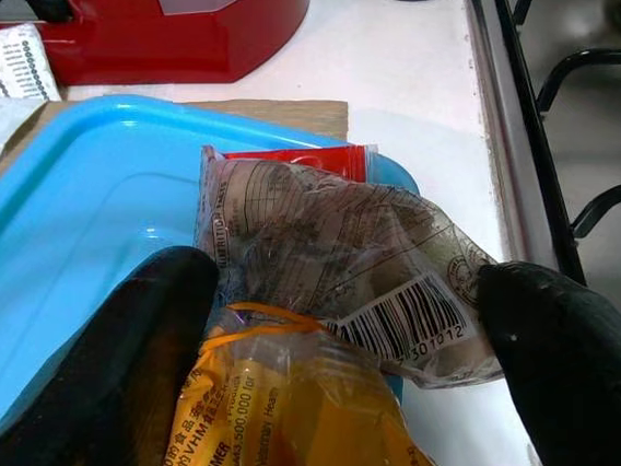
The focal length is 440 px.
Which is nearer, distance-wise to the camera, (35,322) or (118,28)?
(35,322)

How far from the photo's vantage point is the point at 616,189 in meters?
0.209

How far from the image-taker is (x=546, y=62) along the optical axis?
0.291 meters

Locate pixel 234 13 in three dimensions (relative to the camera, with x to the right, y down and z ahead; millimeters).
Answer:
(-49, -142, 283)

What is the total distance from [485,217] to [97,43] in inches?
10.80

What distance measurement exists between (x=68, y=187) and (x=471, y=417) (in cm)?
18.7

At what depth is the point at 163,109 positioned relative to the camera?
197 mm

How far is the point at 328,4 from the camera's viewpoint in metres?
0.362

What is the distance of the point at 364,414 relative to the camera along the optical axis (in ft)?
0.250

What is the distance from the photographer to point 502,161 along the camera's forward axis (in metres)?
0.258

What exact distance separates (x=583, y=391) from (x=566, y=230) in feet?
0.575

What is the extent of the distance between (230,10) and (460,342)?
262 mm

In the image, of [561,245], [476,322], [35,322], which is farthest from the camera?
[561,245]

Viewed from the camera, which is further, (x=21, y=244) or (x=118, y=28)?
(x=118, y=28)

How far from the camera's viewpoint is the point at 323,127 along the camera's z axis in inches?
11.37

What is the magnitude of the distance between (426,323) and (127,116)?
0.527 ft

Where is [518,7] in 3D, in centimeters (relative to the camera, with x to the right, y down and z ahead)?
(15.3, -16.5, 31.9)

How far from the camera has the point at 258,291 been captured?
10.5cm

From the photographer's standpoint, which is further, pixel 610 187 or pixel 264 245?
pixel 610 187

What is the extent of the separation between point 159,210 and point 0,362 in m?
0.067

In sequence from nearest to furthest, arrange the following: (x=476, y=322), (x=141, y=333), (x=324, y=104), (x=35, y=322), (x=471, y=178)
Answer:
(x=141, y=333) → (x=476, y=322) → (x=35, y=322) → (x=471, y=178) → (x=324, y=104)

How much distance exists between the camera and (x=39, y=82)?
12.02 inches

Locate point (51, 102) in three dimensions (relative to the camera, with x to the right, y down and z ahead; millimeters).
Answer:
(-183, -93, 311)
